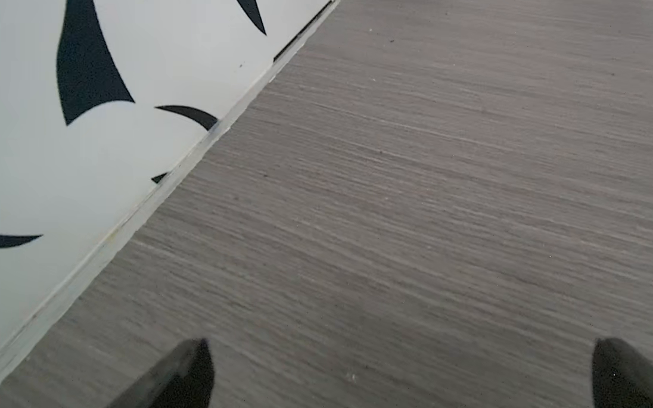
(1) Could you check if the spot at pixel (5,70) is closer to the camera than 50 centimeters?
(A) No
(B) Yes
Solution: B
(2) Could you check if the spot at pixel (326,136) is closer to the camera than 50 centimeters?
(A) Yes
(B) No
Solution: A
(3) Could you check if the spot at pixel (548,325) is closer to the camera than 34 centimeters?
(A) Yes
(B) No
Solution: A
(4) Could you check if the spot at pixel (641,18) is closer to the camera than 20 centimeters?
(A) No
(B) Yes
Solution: A
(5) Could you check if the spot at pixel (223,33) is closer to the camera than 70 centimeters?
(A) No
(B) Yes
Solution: B
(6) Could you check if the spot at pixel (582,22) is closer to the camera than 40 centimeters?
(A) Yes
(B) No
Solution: A
